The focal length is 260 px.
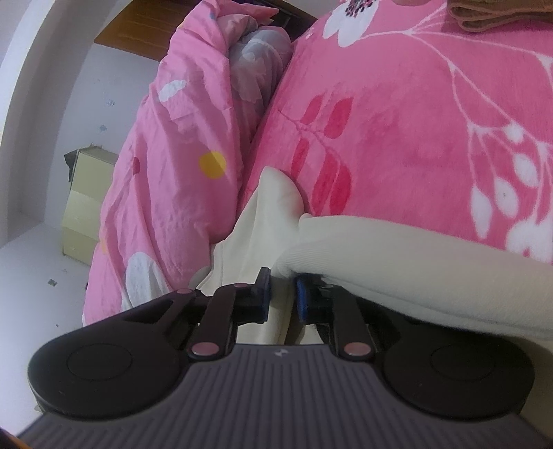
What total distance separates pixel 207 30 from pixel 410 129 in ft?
1.969

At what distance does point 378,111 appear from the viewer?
6.69 inches

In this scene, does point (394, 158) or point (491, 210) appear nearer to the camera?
point (491, 210)

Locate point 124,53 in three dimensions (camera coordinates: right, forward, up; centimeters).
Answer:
(-146.5, 172.7, 151.7)

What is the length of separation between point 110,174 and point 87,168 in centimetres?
23.4

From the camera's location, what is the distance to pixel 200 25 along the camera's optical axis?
19.83 inches

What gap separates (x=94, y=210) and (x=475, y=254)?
2.455m

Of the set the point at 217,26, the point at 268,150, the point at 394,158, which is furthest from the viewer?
the point at 217,26

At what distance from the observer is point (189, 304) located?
7.8cm

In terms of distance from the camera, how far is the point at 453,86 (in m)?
0.103

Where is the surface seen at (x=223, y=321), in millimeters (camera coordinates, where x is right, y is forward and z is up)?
(-17, 69, -31)

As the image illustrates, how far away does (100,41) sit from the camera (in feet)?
4.748

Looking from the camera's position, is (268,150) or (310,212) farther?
(268,150)

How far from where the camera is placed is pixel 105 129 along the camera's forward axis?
2012 mm

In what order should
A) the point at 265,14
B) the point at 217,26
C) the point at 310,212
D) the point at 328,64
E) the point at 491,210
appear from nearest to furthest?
the point at 491,210
the point at 310,212
the point at 328,64
the point at 217,26
the point at 265,14

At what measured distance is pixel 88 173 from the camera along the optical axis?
175.3 centimetres

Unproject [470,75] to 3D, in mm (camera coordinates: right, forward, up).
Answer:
(98, 92, 72)

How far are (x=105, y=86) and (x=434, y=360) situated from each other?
110.35 inches

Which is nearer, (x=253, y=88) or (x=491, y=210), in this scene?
(x=491, y=210)

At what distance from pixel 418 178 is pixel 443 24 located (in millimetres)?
116

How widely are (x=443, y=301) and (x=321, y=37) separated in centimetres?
46.4

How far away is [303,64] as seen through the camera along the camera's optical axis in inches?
15.90

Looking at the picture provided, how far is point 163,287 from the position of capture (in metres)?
0.392
